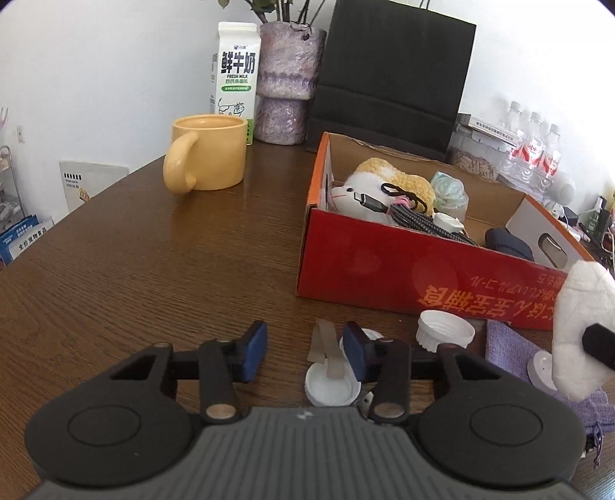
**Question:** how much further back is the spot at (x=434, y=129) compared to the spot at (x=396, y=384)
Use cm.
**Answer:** 36.7 centimeters

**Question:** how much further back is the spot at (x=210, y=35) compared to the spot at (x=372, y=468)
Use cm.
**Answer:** 44.9 centimeters

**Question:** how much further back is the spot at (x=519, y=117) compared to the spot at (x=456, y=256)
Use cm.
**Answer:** 27.4 centimeters

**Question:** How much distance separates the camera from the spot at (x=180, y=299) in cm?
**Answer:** 18.4 centimeters

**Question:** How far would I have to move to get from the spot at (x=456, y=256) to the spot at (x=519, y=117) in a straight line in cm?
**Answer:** 55.2 centimeters

